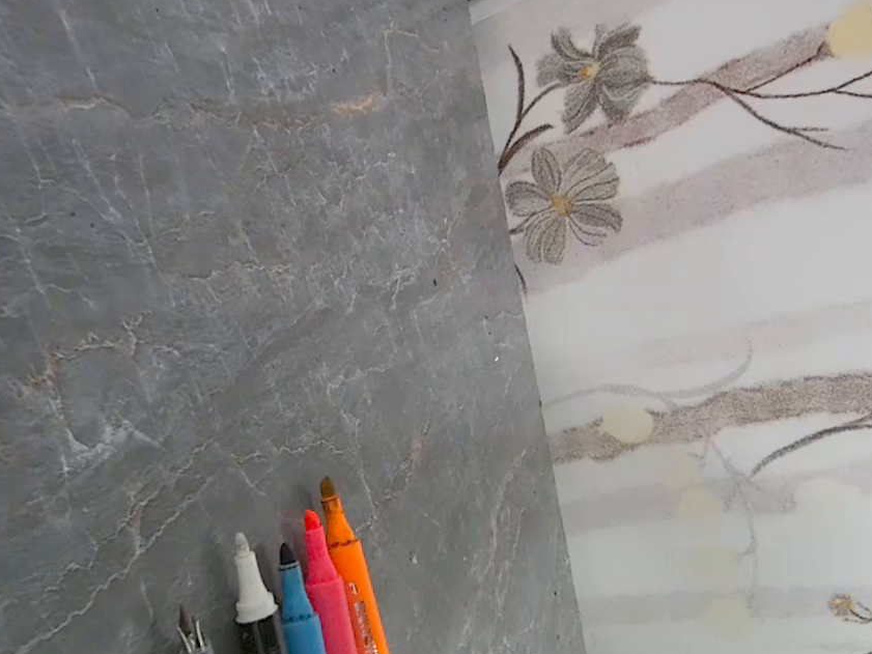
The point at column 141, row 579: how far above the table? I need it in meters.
0.00 metres

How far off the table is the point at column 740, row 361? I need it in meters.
0.15 metres

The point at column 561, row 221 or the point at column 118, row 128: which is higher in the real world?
the point at column 561, row 221

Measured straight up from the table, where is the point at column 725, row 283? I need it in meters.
0.15 metres

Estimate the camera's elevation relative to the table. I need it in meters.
0.16 metres

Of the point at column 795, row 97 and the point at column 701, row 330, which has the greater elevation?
the point at column 795, row 97

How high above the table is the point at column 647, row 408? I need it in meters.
0.07 metres

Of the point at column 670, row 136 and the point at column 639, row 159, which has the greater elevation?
the point at column 670, row 136

